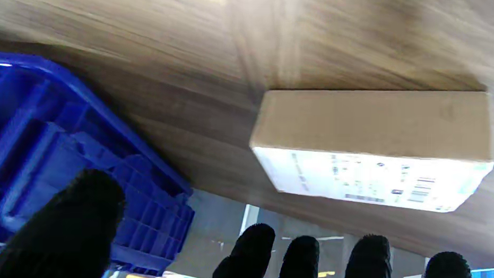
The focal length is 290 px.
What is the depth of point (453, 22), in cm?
12.7
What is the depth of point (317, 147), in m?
0.17
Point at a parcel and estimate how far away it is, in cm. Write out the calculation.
Pixel: (371, 148)
Edges: (251, 150), (491, 152)
Apparent span = √((491 - 251)² + (152 - 150)²) = 240 px
Actual span ≈ 12.9 cm
Depth = focal length · actual span / apparent span = 290 · 12.9 / 240 = 15.6 cm
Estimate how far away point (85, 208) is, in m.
0.07
